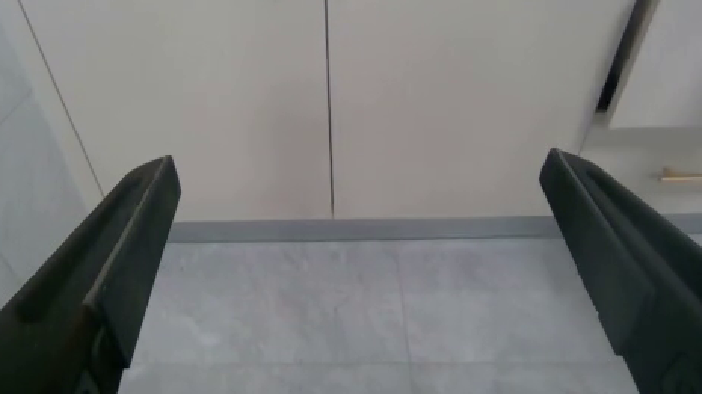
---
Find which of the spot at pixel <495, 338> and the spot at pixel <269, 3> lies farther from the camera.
The spot at pixel <495, 338>.
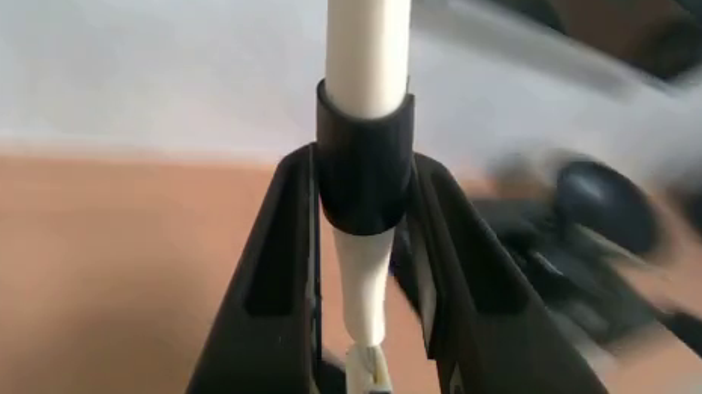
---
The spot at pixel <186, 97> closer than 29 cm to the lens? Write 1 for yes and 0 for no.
0
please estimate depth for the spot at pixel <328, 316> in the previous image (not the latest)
88.5 cm.
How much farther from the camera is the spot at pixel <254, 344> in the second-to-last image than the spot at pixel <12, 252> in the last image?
36.1 cm.
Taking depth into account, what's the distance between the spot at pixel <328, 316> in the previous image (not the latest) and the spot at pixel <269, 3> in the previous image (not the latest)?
53.4 cm.
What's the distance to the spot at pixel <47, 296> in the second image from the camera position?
46.7 cm.
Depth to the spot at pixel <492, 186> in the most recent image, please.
91.1 cm.
